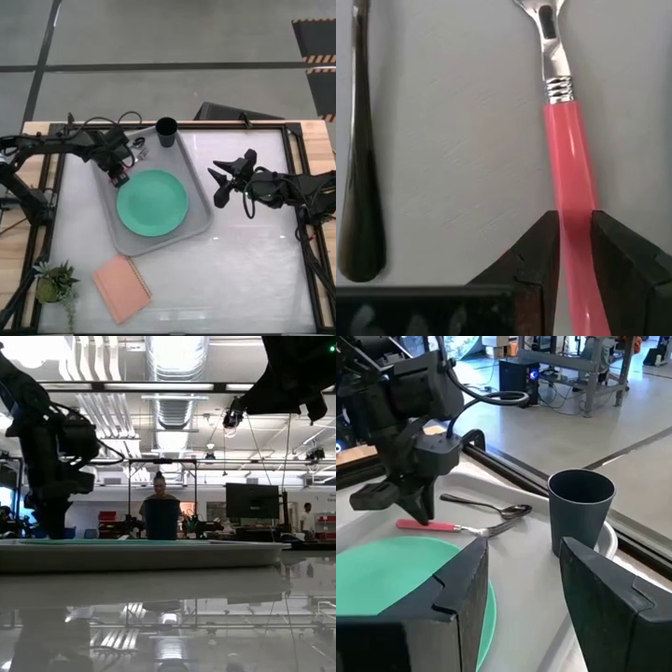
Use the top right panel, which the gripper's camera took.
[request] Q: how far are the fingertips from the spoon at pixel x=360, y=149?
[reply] 0.090 m
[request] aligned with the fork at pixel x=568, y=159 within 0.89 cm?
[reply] no
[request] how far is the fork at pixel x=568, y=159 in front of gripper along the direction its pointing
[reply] 0.013 m
